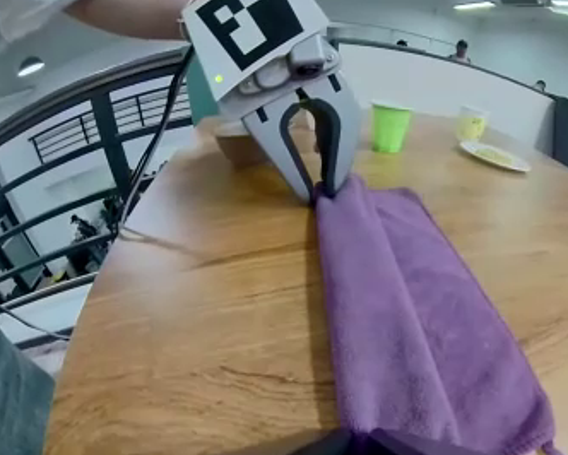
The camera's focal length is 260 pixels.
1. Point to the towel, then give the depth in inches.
column 411, row 308, 5.3 inches
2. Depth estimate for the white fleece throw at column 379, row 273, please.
Not in this picture.
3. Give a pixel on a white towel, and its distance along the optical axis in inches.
Not in frame.
